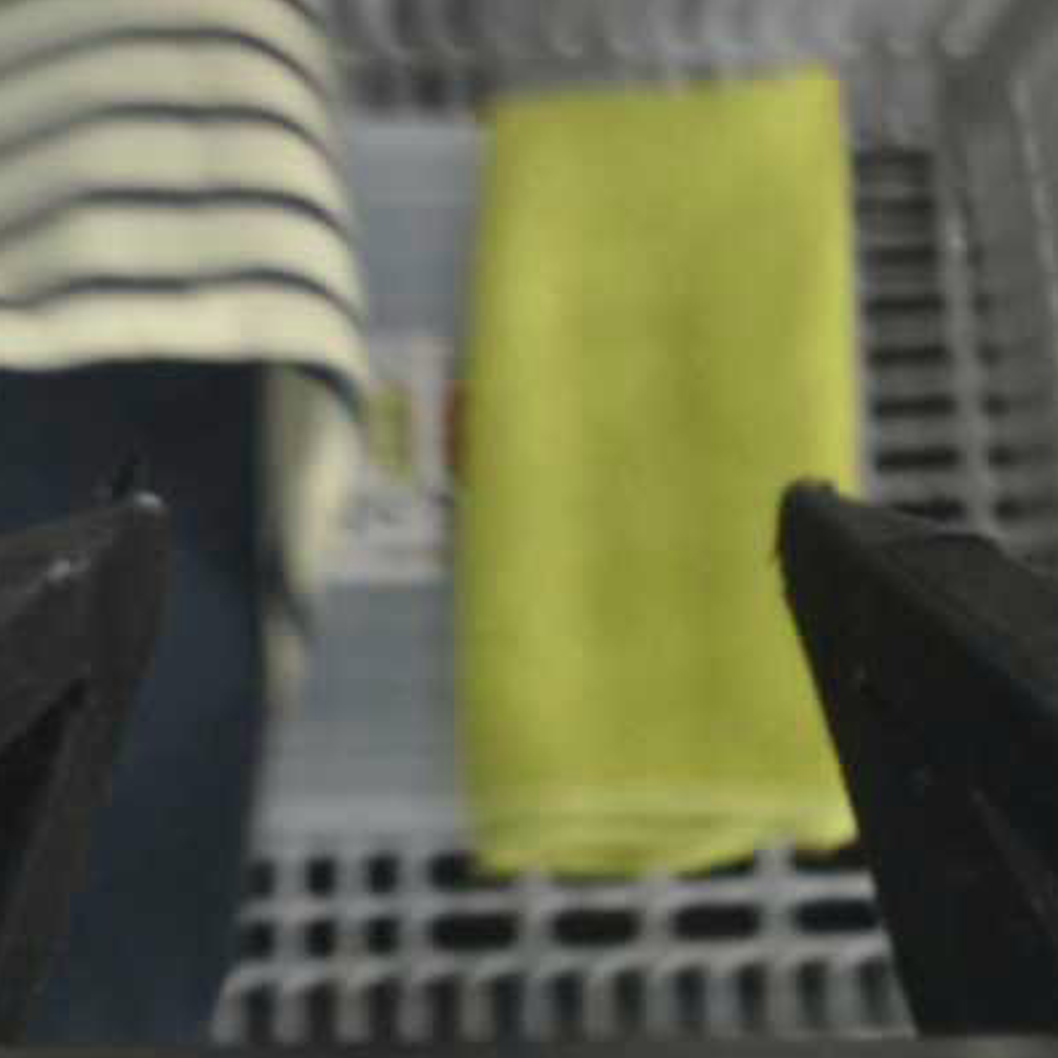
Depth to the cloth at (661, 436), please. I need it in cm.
32.4

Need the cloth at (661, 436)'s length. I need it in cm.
15.3

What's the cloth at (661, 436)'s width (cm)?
7.7

